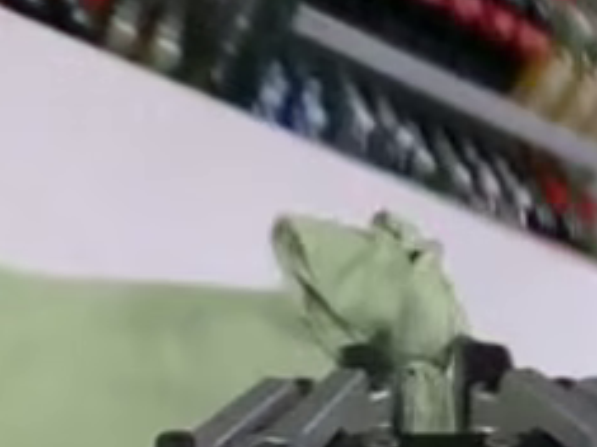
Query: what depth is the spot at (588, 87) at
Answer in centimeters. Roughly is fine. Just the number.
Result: 143
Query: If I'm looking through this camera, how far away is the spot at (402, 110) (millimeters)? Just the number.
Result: 1595
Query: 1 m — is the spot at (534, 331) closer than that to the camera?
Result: Yes.
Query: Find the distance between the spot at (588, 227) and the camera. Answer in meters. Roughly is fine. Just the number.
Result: 1.56
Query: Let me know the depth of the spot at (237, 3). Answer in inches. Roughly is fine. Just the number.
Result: 48
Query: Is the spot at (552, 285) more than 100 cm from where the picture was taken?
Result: No.
